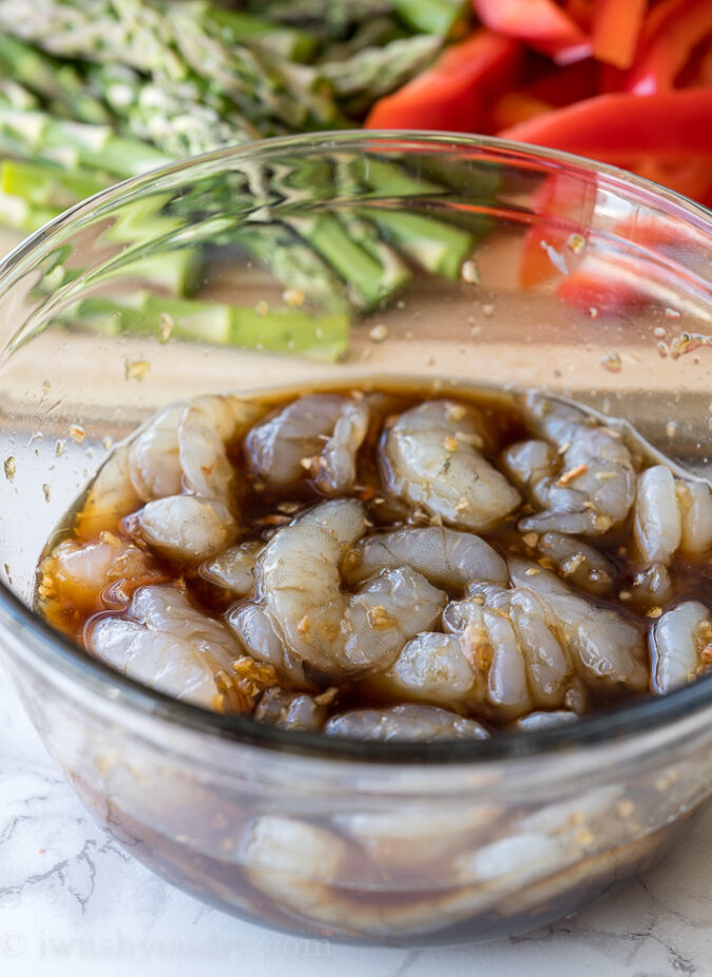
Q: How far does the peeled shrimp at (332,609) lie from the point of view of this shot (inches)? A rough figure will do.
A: 13 inches.
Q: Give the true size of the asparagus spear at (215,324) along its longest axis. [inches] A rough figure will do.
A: 3 inches.
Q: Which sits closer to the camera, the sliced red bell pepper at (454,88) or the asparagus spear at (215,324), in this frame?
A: The asparagus spear.
